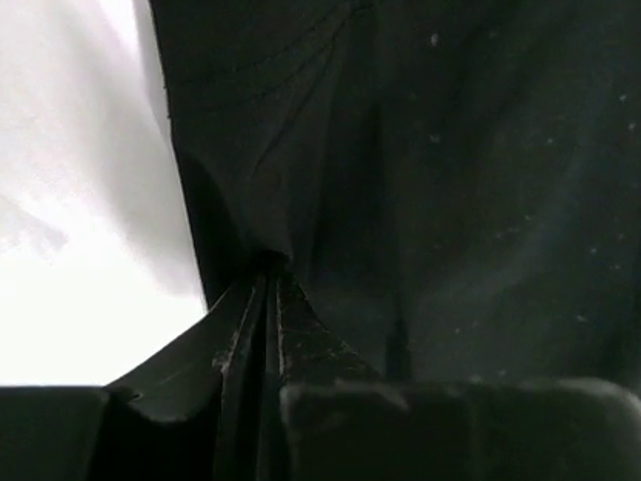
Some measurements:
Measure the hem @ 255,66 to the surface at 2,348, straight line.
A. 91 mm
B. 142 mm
A.
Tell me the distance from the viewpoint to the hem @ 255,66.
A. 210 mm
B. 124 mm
B.
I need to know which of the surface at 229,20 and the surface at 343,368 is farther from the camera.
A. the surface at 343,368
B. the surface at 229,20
B.
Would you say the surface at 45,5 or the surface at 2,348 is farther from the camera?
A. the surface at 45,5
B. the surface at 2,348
B.
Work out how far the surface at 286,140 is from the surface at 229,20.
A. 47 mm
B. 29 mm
B.
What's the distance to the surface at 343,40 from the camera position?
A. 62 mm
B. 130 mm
B.
